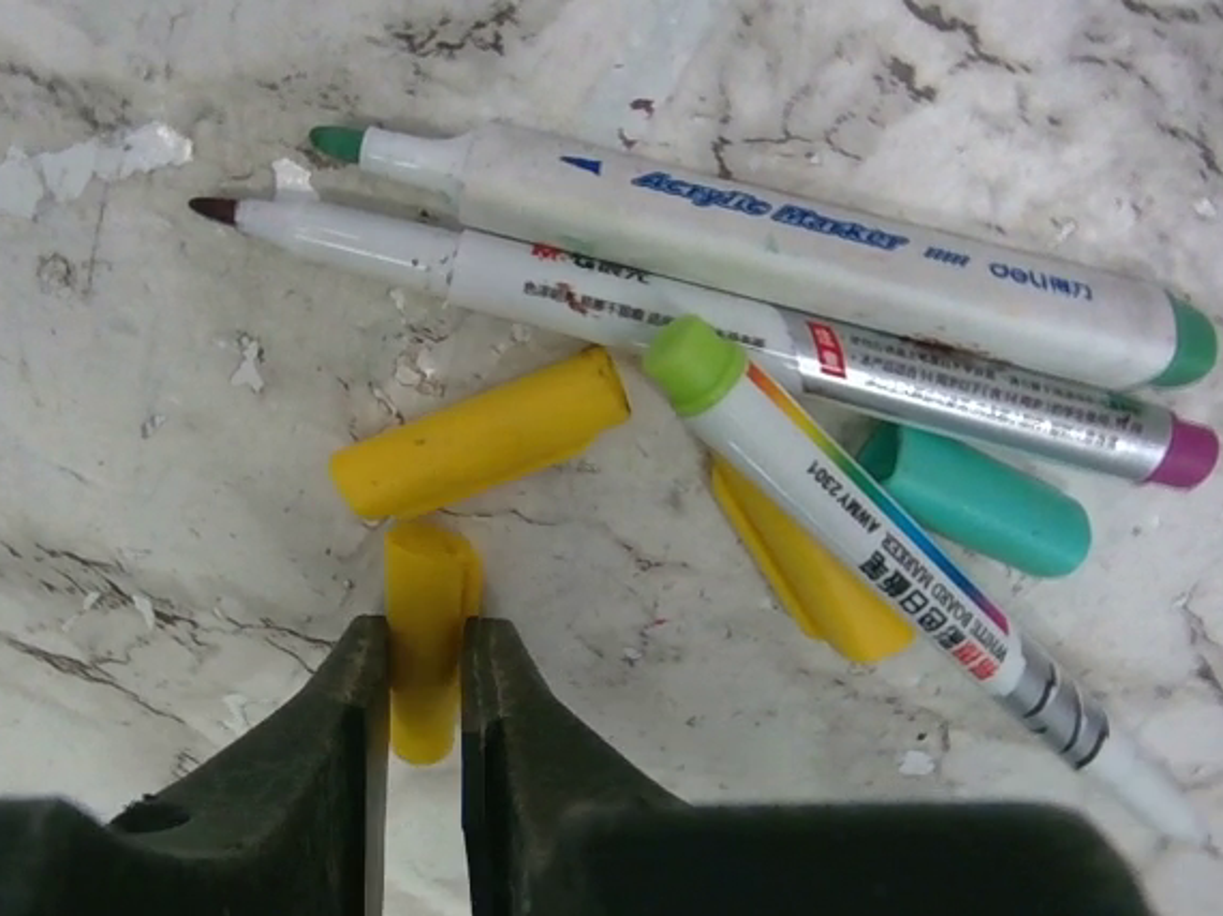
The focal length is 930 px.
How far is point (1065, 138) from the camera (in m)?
0.110
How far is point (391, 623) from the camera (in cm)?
14.6
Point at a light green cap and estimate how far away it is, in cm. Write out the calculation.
Pixel: (694, 363)
Endpoints: (660, 332), (723, 394)
Apparent size = √((723 − 660)² + (394 − 332)²) = 88 px
Actual size ≈ 1.0 cm
Depth = focal length × actual size / apparent size = 930 × 1.0 / 88 = 10.6 cm
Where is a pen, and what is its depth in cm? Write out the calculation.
Pixel: (947, 391)
Endpoints: (199, 198), (1213, 461)
Apparent size = √((1213 − 199)² + (461 − 198)²) = 1048 px
Actual size ≈ 13.4 cm
Depth = focal length × actual size / apparent size = 930 × 13.4 / 1048 = 11.9 cm
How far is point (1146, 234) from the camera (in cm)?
11.3
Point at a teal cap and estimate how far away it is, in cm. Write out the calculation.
Pixel: (973, 498)
Endpoints: (864, 448), (1087, 553)
Apparent size = √((1087 − 864)² + (553 − 448)²) = 246 px
Actual size ≈ 3.3 cm
Depth = focal length × actual size / apparent size = 930 × 3.3 / 246 = 12.5 cm
